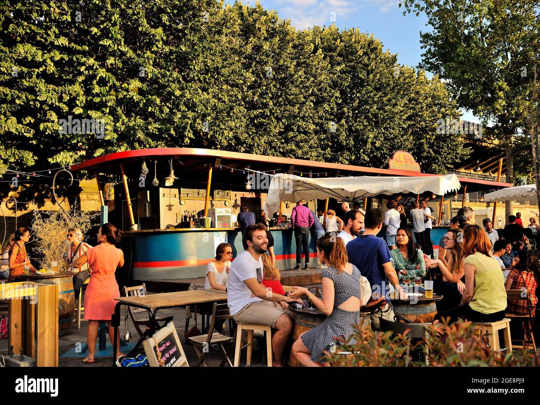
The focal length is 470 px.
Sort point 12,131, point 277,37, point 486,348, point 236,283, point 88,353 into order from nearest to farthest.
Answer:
point 486,348
point 236,283
point 88,353
point 12,131
point 277,37

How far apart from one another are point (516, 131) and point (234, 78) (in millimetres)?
14704

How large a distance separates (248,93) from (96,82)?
673 centimetres

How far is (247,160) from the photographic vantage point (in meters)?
12.6

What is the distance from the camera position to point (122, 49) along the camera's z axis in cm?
1622

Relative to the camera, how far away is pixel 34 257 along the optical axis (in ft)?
53.1

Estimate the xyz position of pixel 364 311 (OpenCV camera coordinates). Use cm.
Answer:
(88, 102, 443)

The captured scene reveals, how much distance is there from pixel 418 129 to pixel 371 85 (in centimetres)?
438

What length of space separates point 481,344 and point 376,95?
24.2 meters

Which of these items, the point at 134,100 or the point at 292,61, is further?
the point at 292,61

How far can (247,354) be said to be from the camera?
4992 mm

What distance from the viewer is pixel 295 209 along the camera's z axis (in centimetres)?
1223

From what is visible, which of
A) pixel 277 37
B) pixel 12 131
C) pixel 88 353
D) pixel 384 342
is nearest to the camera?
pixel 384 342

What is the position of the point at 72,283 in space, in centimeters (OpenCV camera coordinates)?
(-308, 126, 738)

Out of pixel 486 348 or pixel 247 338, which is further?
pixel 247 338

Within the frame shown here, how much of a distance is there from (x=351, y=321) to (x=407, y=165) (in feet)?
47.8

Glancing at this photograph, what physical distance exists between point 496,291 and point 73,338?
5.75 m

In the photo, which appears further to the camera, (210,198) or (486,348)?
(210,198)

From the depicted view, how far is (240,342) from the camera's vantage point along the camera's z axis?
4871mm

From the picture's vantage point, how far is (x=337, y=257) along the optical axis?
4059 mm

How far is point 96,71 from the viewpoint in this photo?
1586cm

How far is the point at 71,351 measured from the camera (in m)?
6.15

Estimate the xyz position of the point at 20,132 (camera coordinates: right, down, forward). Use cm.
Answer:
(-799, -226, 1518)
